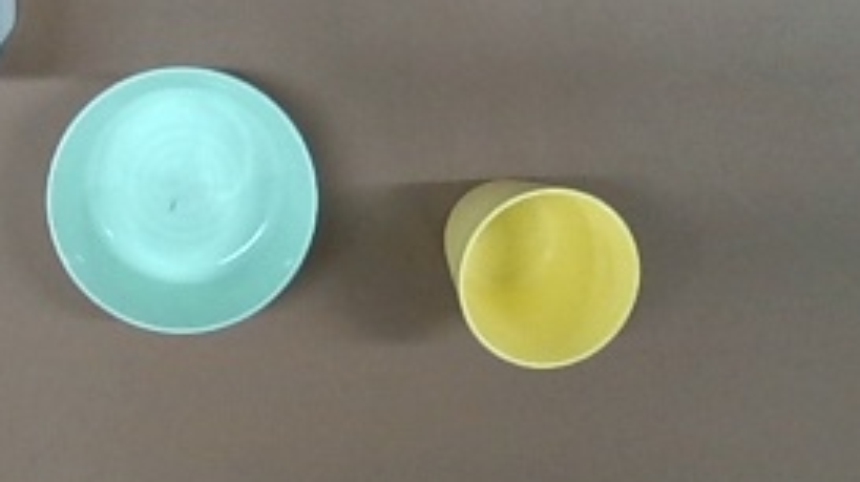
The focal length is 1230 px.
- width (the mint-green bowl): 0.12 m
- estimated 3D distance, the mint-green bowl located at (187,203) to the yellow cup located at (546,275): 0.17 m
